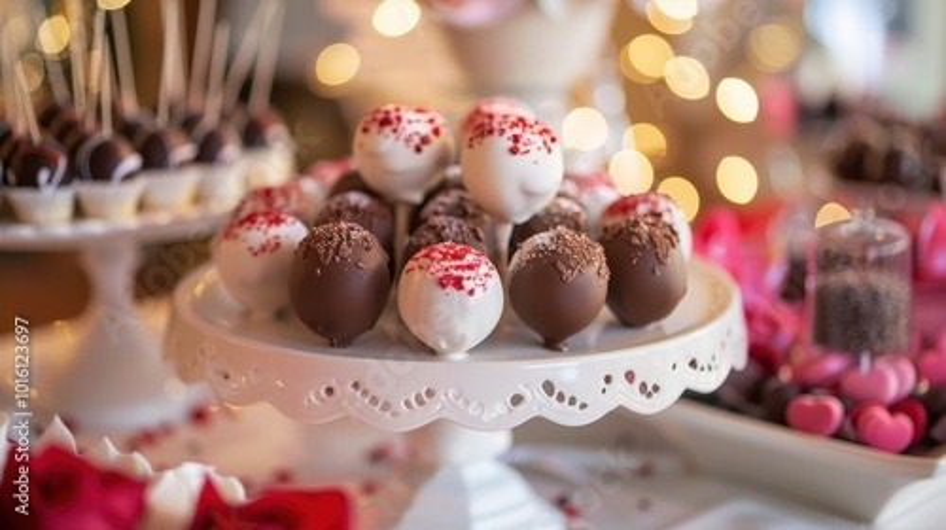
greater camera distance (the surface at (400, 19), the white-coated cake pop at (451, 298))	The surface at (400, 19)
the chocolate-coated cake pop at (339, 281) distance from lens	0.767 metres
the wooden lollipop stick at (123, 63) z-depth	1.063 metres
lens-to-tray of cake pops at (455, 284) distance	0.750 metres
